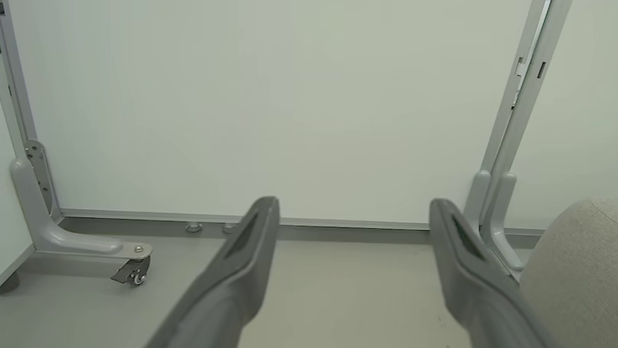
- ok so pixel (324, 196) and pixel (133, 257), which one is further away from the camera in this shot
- Pixel (324, 196)
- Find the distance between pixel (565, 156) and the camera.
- 83.9 cm
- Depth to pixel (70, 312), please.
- 70.4 cm
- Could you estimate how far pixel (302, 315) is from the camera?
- 72.8 cm
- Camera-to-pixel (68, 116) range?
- 76.0 cm
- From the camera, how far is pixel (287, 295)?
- 77.5 cm
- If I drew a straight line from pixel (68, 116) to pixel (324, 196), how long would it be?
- 53.5 cm
